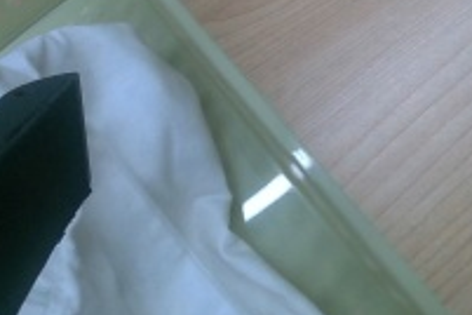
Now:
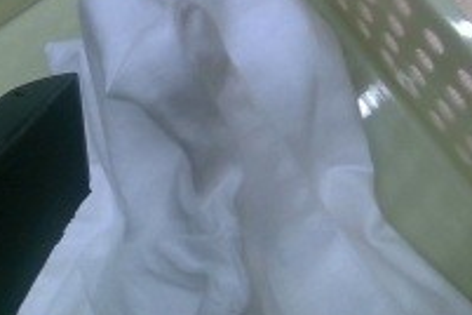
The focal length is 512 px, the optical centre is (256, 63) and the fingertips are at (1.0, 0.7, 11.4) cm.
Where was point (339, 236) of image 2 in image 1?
[190, 254]
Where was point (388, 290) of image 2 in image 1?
[235, 294]
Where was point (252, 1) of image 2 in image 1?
[113, 70]
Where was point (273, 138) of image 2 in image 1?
[128, 179]
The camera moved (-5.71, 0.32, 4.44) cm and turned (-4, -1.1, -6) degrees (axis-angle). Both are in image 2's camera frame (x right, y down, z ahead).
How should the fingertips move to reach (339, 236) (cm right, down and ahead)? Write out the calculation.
Match in image 1: (190, 254)
Lens distortion: small
Without the rotation = (190, 254) rotated by (4, 1.1, 6) degrees = (184, 207)
Parallax in x = 184 - 339 = -155 px
Pixels from centre = 184 - 256 = -72 px
Depth = (focal length * move right - pixels from centre * move ahead) / parallax = (512 * (-5.71) - (-72) * 4.44) / (-155) = (-2923.52 - (-319.68)) / (-155) = -2603.84 / (-155) = 16.8 cm
Right of the camera = (x - centre x) * depth / focal length = (339 - 256) * 16.8 / 512 = 2.7 cm
Down from the camera = (y - centre y) * depth / focal length = (236 - 63) * 16.8 / 512 = 5.7 cm
Offset = (right, down, depth) - fingertips = (2.7, 5.7, 16.8) - (1.0, 0.7, 11.4) = (1.7, 5.0, 5.4) cm
Between the fingers? no
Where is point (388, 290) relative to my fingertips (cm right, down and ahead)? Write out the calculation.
Match in image 1: (235, 294)
Lens distortion: small
Without the rotation = (235, 294) rotated by (4, 1.1, 6) degrees = (224, 249)
Parallax in x = 224 - 388 = -164 px
Pixels from centre = 224 - 256 = -32 px
Depth = (focal length * move right - pixels from centre * move ahead) / parallax = (512 * (-5.71) - (-32) * 4.44) / (-164) = (-2923.52 - (-142.08)) / (-164) = -2781.44 / (-164) = 17.0 cm
Right of the camera = (x - centre x) * depth / focal length = (388 - 256) * 17.0 / 512 = 4.4 cm
Down from the camera = (y - centre y) * depth / focal length = (290 - 63) * 17.0 / 512 = 7.5 cm
Offset = (right, down, depth) - fingertips = (4.4, 7.5, 17.0) - (1.0, 0.7, 11.4) = (3.4, 6.8, 5.6) cm
Between the fingers? no
